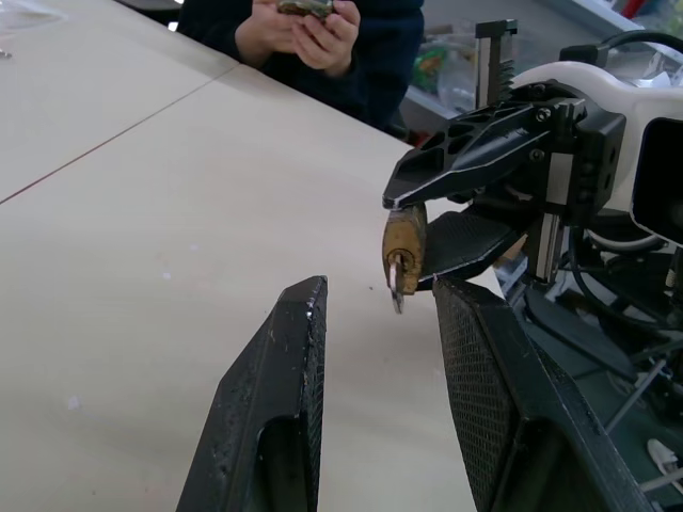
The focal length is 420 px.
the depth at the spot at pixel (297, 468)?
The distance between the lens and the spot at pixel (297, 468) is 0.060 m.
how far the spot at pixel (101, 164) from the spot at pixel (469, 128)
The segment joining the spot at pixel (101, 164) and the spot at pixel (469, 128) has a length of 0.274 m.
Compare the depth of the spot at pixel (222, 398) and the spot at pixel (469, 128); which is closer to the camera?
The nearer to the camera, of the spot at pixel (222, 398) and the spot at pixel (469, 128), is the spot at pixel (222, 398).
